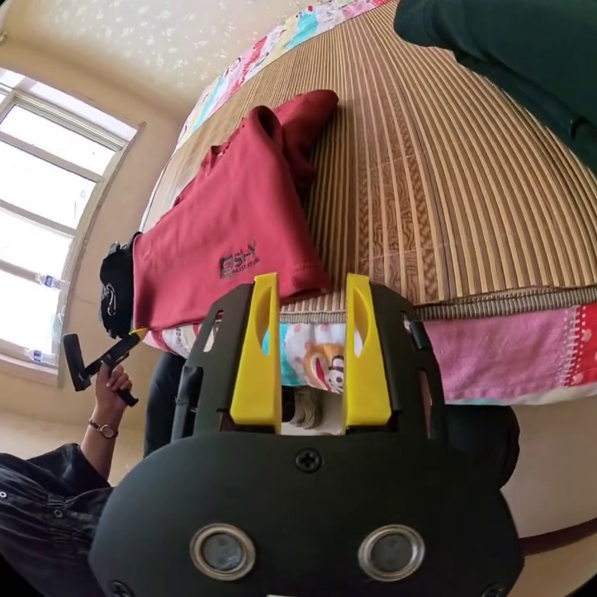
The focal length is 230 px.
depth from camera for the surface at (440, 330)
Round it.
5 in

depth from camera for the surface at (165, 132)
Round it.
52 in

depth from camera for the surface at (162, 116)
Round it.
50 in

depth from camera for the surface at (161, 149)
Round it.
52 in

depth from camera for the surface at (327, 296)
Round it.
8 in

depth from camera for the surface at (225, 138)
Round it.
19 in

